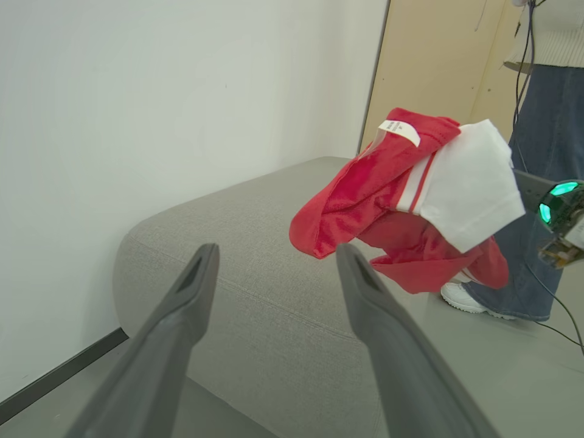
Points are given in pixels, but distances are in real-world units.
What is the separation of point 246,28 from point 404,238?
0.683m

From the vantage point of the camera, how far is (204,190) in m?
0.765

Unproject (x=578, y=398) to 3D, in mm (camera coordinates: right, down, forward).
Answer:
(631, 396, 639)

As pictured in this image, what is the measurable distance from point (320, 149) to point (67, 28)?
1.034 metres

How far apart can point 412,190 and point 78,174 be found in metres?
0.525

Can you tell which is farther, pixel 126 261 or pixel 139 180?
pixel 139 180

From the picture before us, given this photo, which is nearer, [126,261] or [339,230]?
[339,230]

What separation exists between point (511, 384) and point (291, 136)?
0.923 meters

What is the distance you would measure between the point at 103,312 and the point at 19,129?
392 millimetres

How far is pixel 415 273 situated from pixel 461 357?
2.127 feet

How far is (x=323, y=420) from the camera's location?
1.226 feet

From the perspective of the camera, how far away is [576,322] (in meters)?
0.894

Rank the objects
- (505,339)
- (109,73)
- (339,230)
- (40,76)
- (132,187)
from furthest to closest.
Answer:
(505,339)
(132,187)
(109,73)
(40,76)
(339,230)

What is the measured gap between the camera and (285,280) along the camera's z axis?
0.432 m

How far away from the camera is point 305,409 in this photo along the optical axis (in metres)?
0.379

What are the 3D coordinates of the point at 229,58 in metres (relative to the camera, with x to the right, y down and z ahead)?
(-0.148, -0.379, 0.680)

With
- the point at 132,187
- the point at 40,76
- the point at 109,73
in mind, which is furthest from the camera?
the point at 132,187

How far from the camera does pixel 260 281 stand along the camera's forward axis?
0.431 m

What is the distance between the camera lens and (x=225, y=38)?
65.2 centimetres

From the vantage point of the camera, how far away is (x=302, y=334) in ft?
1.268

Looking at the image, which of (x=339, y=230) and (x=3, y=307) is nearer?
(x=339, y=230)

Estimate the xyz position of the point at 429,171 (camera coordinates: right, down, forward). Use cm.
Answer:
(10.1, -3.5, 21.9)

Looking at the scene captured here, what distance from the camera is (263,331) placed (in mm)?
399
